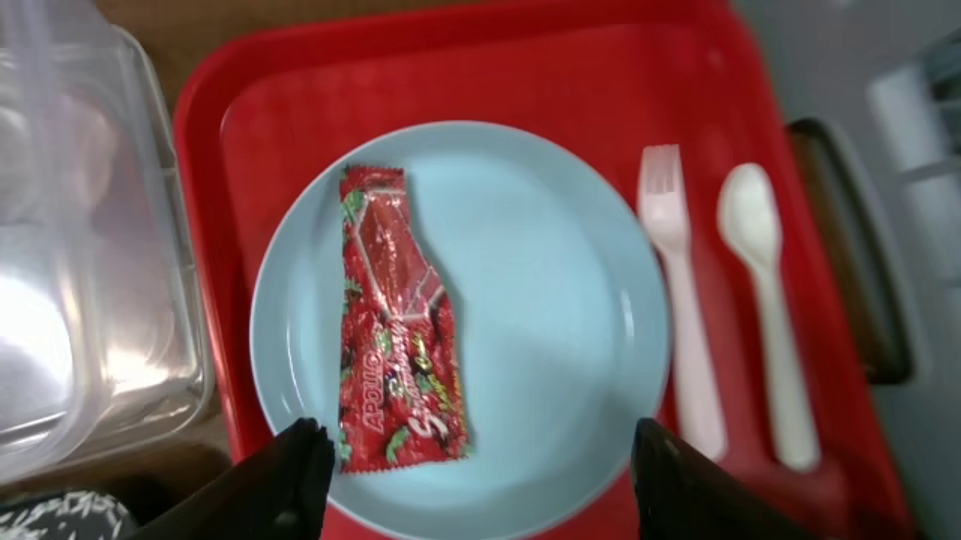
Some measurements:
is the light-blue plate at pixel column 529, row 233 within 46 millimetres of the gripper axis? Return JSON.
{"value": true}
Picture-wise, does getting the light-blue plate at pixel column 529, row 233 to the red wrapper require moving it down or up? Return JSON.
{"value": "down"}
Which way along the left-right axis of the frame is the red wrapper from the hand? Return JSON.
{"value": "left"}
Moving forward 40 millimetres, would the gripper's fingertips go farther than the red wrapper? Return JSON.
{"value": false}
